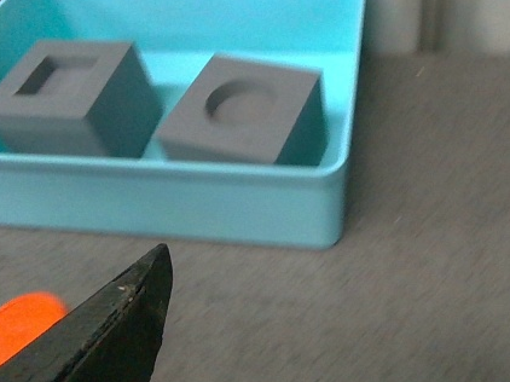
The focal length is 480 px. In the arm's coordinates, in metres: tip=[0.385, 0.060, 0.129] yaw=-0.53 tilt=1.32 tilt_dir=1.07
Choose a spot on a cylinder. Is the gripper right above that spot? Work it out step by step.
Cylinder: at (13, 329)
Going straight down, the gripper lands: below the picture
Offset right in the picture ~ -0.177 m
Offset up in the picture ~ 0.051 m
Picture right, in the arm's axes = (cos(yaw), sin(yaw)) = (cos(-0.53), sin(-0.53)) = (0.863, -0.506)
Picture up, in the arm's axes = (-sin(yaw), cos(yaw)) = (0.506, 0.863)
Move = offset right * picture right + offset up * picture up = -0.177 * (0.863, -0.506) + 0.051 * (0.506, 0.863) = (-0.127, 0.134) m
Goal = tip + move = (0.385, 0.060) + (-0.127, 0.134) = (0.258, 0.194) m
Distance to move = sqrt((-0.127)**2 + 0.134**2) = 0.185 m
Lined up (within 0.02 m)? 0.185 >= 0.02, so no
